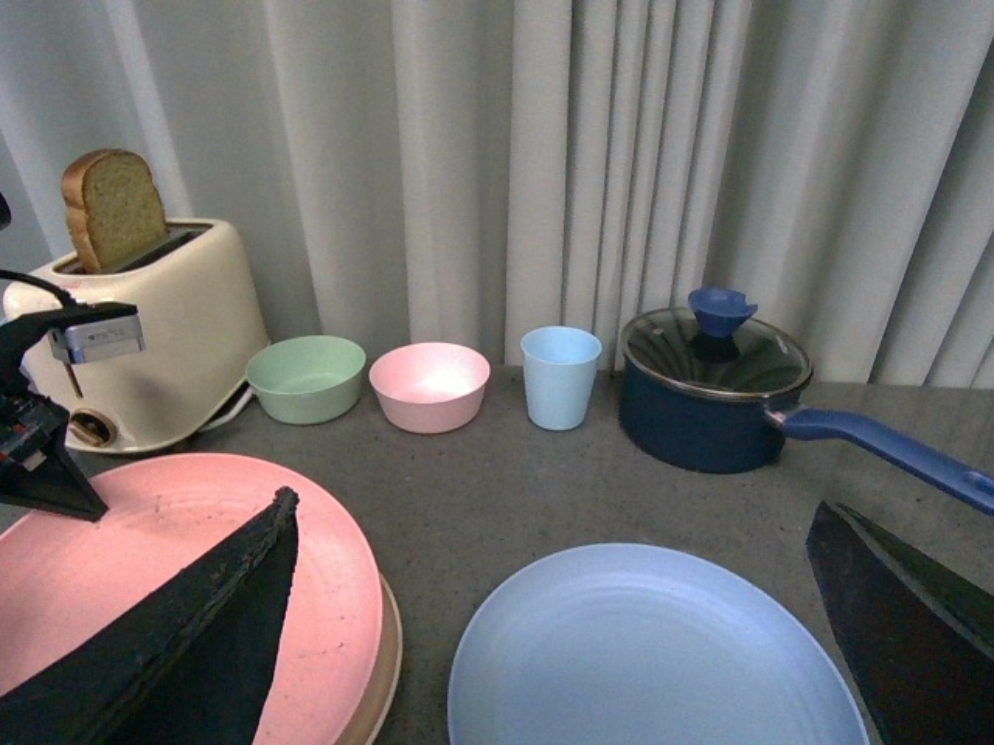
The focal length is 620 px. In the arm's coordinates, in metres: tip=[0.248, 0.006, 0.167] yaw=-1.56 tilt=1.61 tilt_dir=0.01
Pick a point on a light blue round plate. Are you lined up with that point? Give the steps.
Light blue round plate: pixel (653, 661)
Going straight down, the gripper lands: below the picture
Offset right in the picture ≈ 0.080 m
Offset up in the picture ≈ 0.176 m
Picture right, in the arm's axes = (cos(yaw), sin(yaw)) = (cos(-1.56), sin(-1.56)) = (0.011, -1.000)
Picture up, in the arm's axes = (-sin(yaw), cos(yaw)) = (1.000, 0.011)
Move = offset right × picture right + offset up × picture up = 0.080 × (0.011, -1.000) + 0.176 × (1.000, 0.011) = (0.177, -0.078) m
Goal = tip + move = (0.248, 0.006) + (0.177, -0.078) = (0.425, -0.072) m
Length of the move = √(0.177² + (-0.078)²) = 0.193 m
Lined up (within 0.02 m)? 0.193 ≥ 0.02, so no
